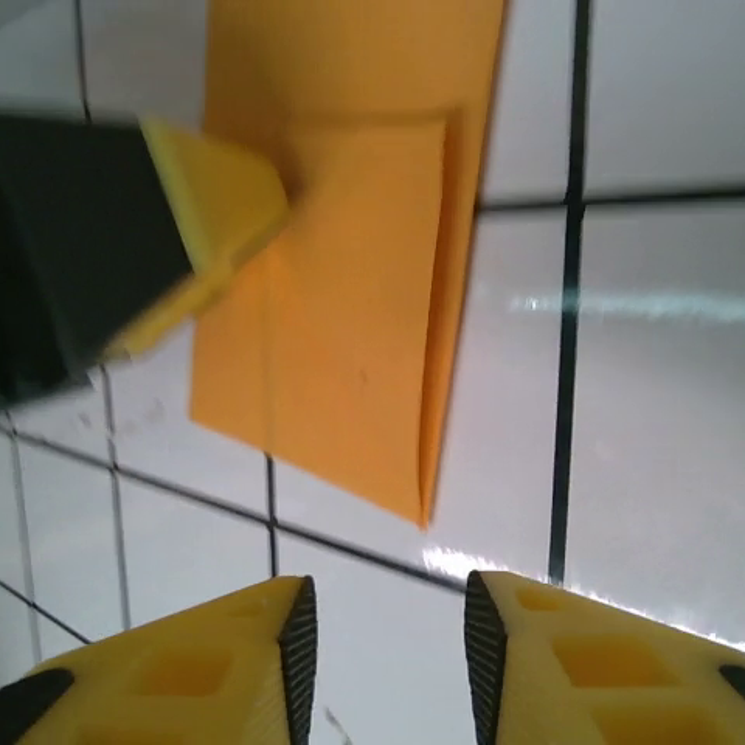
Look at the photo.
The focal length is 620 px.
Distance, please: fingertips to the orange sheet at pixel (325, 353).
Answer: 0.104 m.
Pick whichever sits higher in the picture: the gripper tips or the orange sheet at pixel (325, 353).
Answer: The orange sheet at pixel (325, 353).
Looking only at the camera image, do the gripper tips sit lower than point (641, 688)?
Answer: No.
